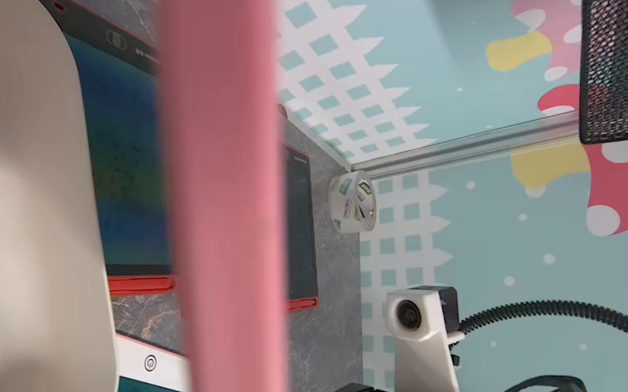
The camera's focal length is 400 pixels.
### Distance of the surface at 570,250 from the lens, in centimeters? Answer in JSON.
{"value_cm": 72.0}

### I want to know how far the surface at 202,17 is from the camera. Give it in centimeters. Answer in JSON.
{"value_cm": 4.7}

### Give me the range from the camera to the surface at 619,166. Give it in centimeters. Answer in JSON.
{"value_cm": 73.0}

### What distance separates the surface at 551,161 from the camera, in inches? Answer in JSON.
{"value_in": 30.6}

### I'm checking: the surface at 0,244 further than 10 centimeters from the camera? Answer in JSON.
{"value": true}

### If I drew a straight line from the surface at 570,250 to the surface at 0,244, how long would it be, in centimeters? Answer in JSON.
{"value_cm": 78.0}

